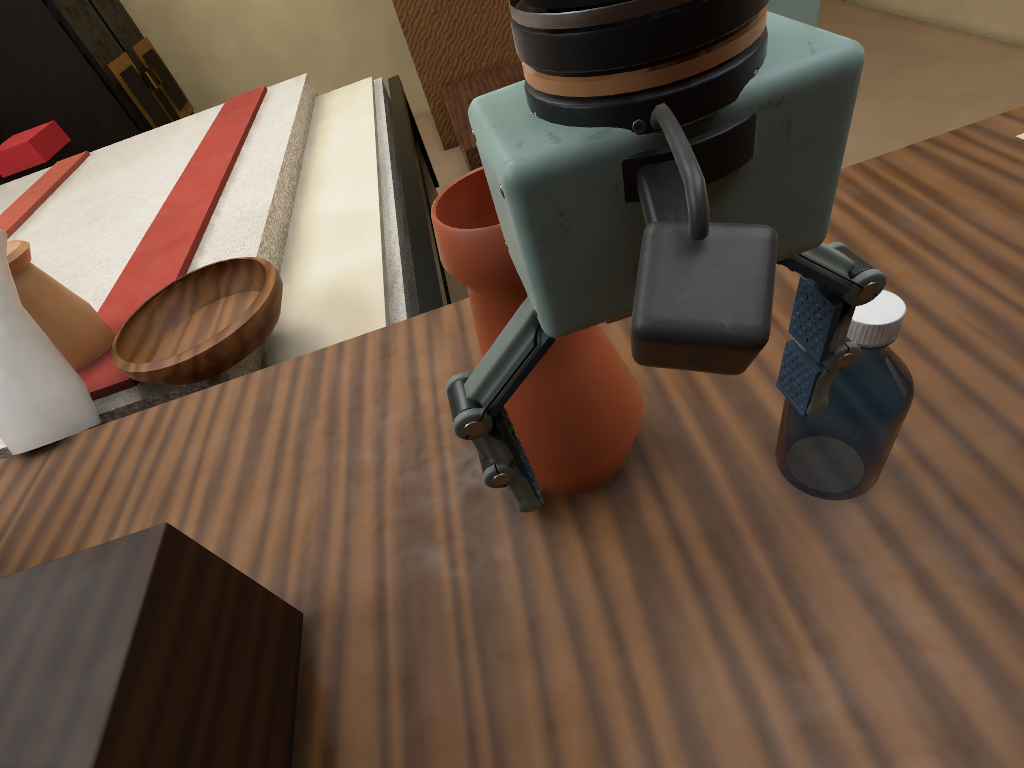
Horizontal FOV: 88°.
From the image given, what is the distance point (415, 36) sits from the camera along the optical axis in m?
2.615

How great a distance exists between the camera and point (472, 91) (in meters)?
2.598

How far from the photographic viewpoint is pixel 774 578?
0.363 meters

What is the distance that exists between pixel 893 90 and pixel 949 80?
196 millimetres

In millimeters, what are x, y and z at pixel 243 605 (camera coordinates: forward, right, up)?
(366, -187, -154)

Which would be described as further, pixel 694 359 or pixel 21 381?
pixel 21 381

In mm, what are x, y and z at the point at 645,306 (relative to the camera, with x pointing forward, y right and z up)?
(95, 24, 14)

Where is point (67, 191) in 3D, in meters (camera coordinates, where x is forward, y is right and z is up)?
(1.667, -1.407, 0.609)

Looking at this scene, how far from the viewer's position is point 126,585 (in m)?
0.298

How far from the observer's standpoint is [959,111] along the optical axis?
1995 millimetres

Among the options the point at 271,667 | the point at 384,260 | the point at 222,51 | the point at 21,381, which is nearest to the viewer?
the point at 271,667

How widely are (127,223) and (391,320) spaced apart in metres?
0.904

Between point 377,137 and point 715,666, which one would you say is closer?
point 715,666

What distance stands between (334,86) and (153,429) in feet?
10.910

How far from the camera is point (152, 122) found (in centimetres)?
261.6

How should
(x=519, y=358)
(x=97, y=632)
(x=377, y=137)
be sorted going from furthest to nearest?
(x=377, y=137), (x=97, y=632), (x=519, y=358)

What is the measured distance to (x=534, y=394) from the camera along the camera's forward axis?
367mm

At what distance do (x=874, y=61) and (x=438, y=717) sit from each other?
10.479ft

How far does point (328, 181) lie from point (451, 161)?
1704mm

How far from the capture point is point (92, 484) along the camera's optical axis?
0.618m

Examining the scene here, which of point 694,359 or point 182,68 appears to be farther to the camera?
point 182,68

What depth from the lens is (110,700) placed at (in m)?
0.253

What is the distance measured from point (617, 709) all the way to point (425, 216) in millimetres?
1047
